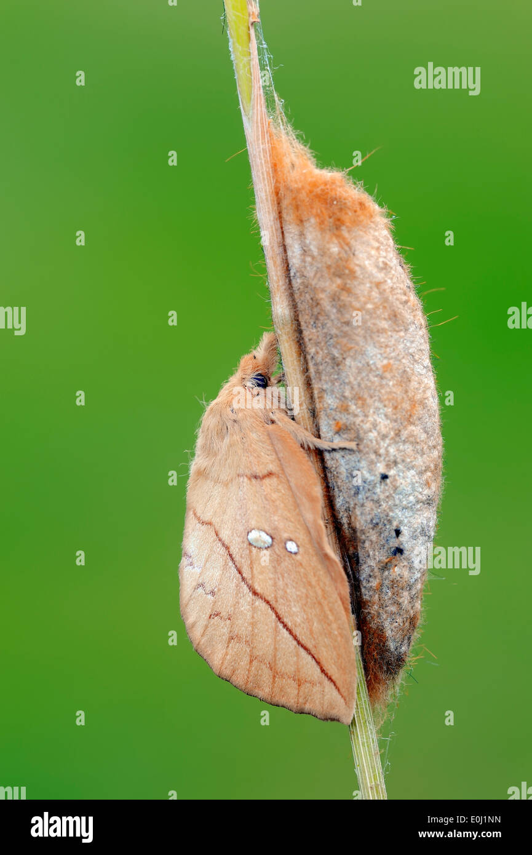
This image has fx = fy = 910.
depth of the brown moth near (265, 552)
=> Approximately 8.2cm.
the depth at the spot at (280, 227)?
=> That's 8.4cm.
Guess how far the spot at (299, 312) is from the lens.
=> 8.3cm from the camera.
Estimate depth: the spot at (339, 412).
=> Somewhere near 8.1cm.
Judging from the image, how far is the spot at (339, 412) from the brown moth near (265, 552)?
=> Somewhere around 1.4cm.
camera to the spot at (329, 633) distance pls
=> Approximately 8.1cm.
